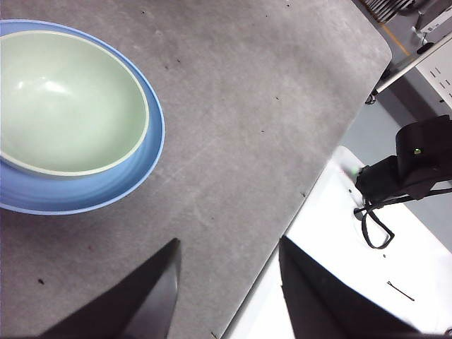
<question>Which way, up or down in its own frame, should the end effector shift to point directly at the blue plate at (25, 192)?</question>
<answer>down</answer>
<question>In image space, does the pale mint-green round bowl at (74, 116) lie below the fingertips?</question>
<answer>no</answer>
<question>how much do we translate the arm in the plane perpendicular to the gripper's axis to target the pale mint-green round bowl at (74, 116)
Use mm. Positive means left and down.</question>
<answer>(+144, -14)</answer>
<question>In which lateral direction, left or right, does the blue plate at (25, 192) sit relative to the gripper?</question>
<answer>left</answer>
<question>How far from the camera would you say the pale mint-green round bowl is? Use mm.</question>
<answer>294</answer>
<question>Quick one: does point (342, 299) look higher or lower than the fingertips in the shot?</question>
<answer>lower</answer>
